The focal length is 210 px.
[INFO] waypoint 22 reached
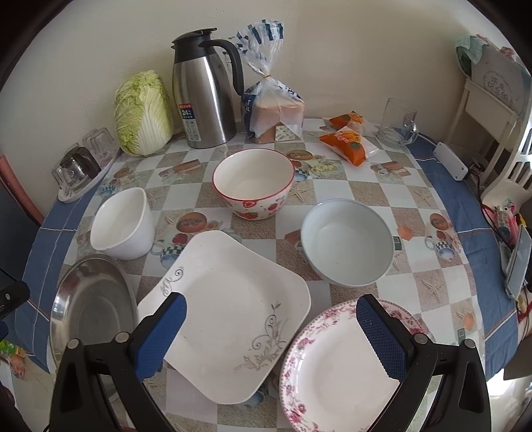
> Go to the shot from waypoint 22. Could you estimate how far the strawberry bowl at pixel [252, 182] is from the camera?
34.3 cm
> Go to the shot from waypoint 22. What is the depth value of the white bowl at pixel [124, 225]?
30.1 cm
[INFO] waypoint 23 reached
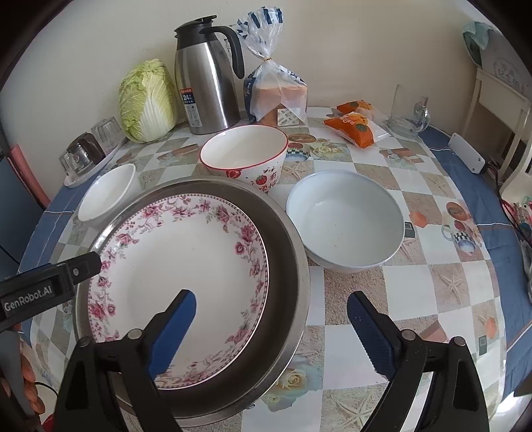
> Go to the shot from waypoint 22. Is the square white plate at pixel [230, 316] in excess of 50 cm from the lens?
no
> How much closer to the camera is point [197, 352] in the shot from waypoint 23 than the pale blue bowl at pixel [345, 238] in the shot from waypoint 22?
12.2 cm
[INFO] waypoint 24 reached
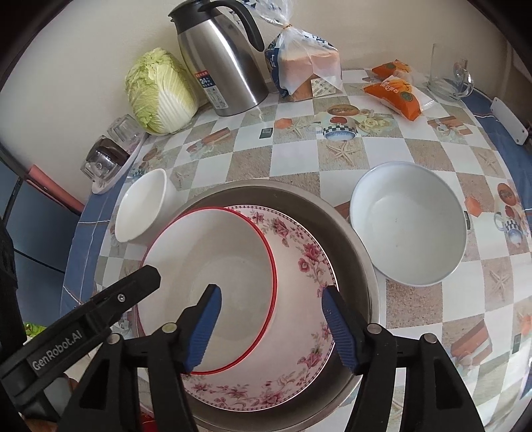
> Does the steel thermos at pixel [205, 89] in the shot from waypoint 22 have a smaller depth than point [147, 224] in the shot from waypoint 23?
no
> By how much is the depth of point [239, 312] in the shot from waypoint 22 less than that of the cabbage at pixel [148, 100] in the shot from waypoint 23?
9.2 cm
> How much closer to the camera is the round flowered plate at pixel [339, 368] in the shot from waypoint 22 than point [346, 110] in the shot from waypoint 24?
9.3 cm
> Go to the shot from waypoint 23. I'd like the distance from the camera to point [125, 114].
31.8 cm
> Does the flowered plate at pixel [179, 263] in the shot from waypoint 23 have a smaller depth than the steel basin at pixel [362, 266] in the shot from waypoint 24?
no
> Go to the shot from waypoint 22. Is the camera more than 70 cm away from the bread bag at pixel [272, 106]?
no
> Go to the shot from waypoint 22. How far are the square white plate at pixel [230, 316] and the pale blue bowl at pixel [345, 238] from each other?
17.3 cm
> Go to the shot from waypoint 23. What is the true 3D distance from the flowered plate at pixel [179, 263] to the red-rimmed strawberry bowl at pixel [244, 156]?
19.8 cm
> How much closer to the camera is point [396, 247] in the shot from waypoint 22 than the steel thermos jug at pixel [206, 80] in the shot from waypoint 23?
4.3 cm
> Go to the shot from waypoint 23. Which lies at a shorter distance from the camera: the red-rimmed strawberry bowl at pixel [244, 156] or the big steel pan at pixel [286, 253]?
the big steel pan
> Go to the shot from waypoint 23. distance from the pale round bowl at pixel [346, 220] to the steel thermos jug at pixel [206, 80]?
37.6 cm
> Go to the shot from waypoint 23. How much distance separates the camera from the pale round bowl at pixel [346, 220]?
20.9 cm
